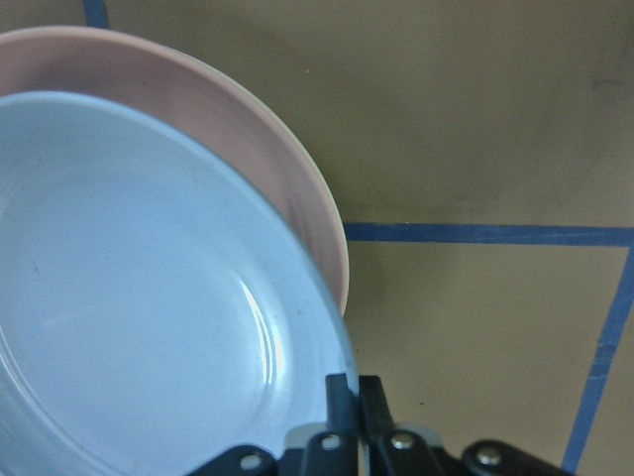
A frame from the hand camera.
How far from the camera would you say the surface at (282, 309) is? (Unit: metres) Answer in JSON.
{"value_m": 0.163}

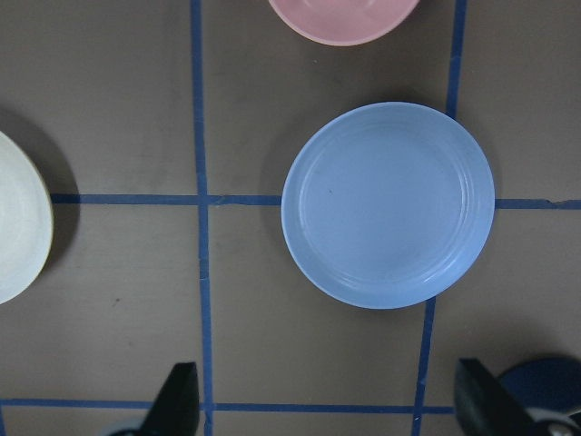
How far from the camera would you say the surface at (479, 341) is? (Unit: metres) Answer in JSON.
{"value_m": 0.457}

